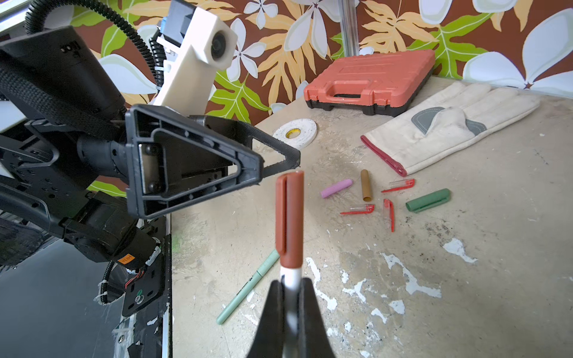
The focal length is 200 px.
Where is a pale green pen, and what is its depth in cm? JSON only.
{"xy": [261, 271], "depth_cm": 29.9}
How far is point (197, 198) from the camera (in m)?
0.127
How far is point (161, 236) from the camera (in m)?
0.435
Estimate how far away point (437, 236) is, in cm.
25.6
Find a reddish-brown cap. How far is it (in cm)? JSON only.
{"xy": [289, 182], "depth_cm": 9.1}
